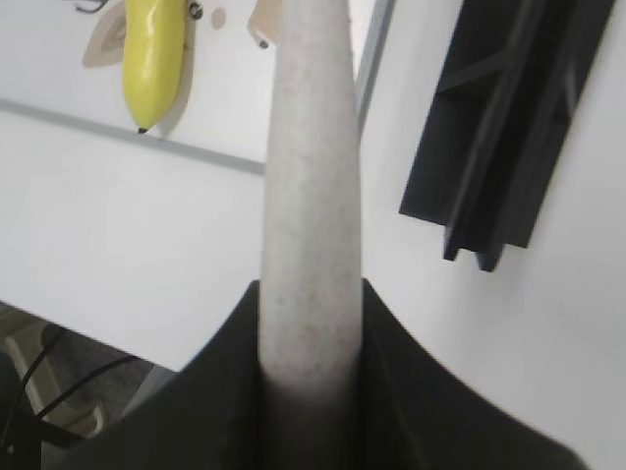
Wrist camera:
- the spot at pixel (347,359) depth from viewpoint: 9 cm
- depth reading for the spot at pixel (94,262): 38 cm
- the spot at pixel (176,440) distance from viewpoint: 6 cm
